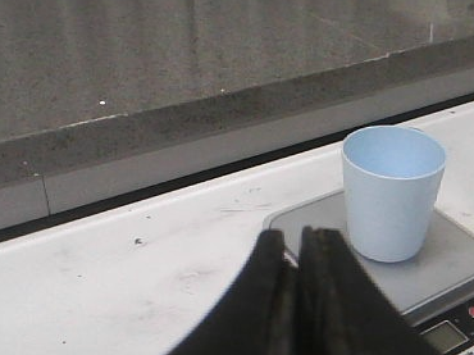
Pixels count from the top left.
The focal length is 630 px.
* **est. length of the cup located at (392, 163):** 101 millimeters
